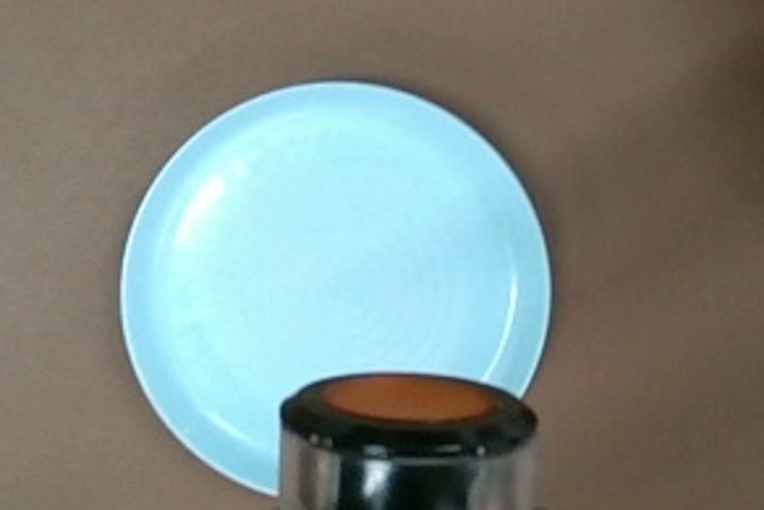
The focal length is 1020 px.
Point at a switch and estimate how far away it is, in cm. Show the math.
Position in the image: (404, 459)
Edge pixels: (282, 460), (535, 467)
Span in pixels = sqrt((535 - 282)**2 + (467 - 460)**2) = 253 px
Actual span ~ 3.4 cm
Depth = focal length * actual span / span in pixels = 1020 * 3.4 / 253 = 13.7 cm
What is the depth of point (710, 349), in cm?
48.1
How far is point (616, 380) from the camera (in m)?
0.477
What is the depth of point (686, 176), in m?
0.471
